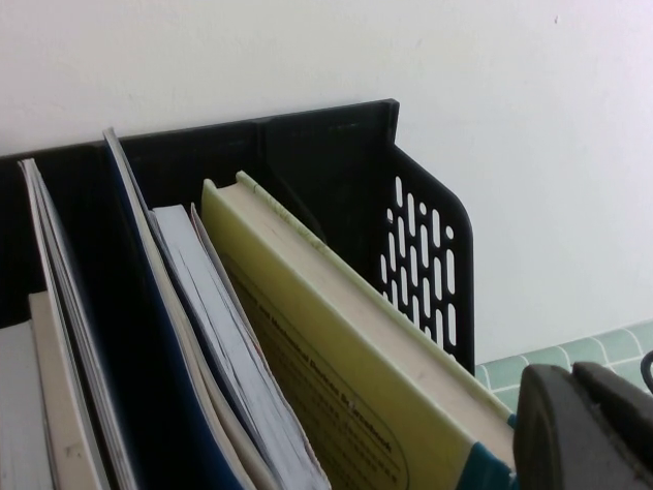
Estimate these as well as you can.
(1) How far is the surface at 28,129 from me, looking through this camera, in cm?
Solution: Close to 32.2 cm.
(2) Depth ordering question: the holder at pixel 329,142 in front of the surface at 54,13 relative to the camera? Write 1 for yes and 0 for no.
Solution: 0
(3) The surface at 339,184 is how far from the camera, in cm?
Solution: Close to 40.7 cm.
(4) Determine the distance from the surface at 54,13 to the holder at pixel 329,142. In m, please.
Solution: 0.162 m
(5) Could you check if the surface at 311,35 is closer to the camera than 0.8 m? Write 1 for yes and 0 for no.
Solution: 1
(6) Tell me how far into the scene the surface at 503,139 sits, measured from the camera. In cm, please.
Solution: Estimated at 46.9 cm.
